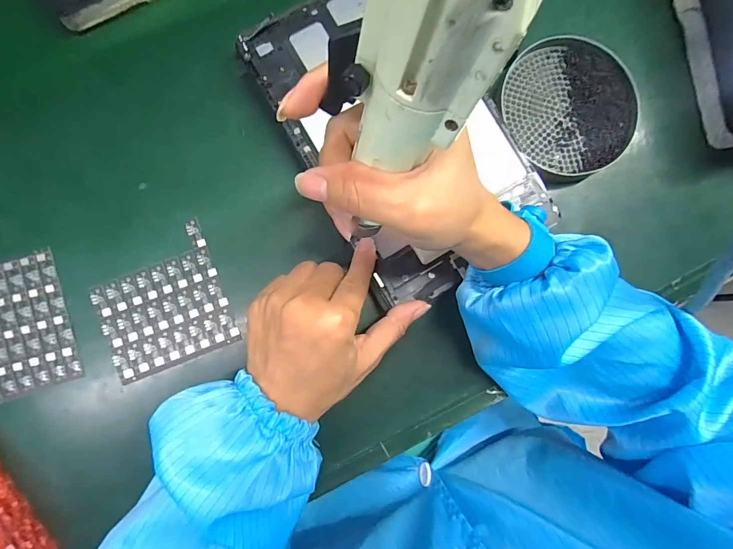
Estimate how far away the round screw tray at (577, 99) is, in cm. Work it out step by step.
Edges: (570, 35), (570, 180)
Real size ≈ 11.9 cm
Size in pixels = 180 - 35 = 145 px
Focal length ≈ 370 px
Depth = focal length × real size / size in pixels = 370 × 11.9 / 145 = 30.4 cm
